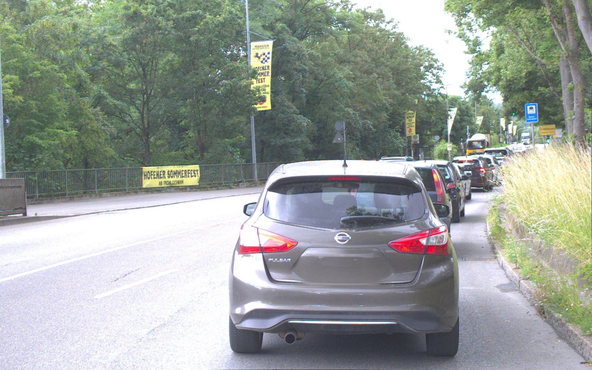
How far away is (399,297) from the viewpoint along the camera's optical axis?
7462mm

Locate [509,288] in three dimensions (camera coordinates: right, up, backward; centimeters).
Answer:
(260, -128, -1273)

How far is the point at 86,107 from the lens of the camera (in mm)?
44274

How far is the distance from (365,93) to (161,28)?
2709 centimetres

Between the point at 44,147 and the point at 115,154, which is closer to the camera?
the point at 44,147

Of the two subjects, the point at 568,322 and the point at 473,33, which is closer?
the point at 568,322

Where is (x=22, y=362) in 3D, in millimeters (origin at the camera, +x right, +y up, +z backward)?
(-2073, -1374, -8060)

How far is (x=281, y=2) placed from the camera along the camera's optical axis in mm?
61259

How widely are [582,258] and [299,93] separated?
5371 cm

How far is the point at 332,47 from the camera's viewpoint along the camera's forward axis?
6754cm

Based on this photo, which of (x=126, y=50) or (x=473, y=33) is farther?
(x=126, y=50)

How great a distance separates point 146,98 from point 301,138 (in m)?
14.9

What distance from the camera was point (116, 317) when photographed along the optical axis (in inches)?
404

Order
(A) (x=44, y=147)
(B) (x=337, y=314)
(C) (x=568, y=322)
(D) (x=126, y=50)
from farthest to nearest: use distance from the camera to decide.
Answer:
(D) (x=126, y=50) → (A) (x=44, y=147) → (C) (x=568, y=322) → (B) (x=337, y=314)

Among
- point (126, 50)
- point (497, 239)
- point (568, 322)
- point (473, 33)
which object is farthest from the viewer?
point (126, 50)

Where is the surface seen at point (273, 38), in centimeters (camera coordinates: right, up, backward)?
(-114, 785, -5856)

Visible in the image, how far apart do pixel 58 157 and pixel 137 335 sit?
3115 centimetres

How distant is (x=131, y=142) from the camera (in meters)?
52.4

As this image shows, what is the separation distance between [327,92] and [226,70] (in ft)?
48.3

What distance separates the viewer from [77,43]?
48.0 metres

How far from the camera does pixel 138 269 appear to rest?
573 inches

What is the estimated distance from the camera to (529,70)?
2068 inches

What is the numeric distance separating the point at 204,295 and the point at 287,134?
165 feet
